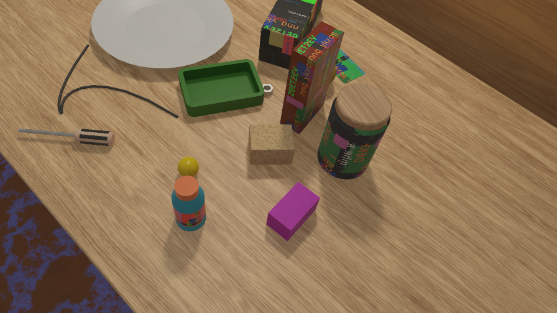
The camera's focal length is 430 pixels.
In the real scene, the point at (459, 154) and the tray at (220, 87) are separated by 16.8 inches, point to point.
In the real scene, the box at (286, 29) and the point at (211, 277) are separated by 17.2 inches, point to point.
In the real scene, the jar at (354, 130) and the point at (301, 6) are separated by 12.9 inches, point to point.
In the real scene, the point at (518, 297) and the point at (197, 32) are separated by 27.4 inches, point to point.
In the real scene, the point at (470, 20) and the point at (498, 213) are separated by 16.9 inches, point to point.
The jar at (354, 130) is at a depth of 22.8 inches.
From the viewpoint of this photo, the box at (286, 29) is 29.6 inches away.
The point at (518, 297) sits 23.5 inches from the camera.
